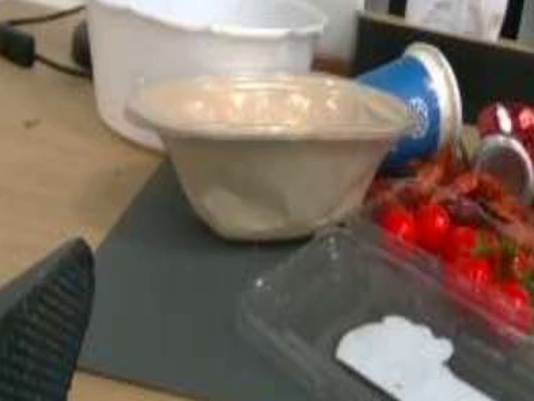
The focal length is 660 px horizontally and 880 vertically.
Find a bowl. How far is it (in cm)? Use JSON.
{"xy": [277, 154], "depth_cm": 40.0}
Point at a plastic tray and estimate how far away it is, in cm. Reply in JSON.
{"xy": [345, 279], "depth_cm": 40.2}
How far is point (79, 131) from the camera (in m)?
0.56
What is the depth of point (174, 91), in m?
0.47
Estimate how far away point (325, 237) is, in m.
0.41
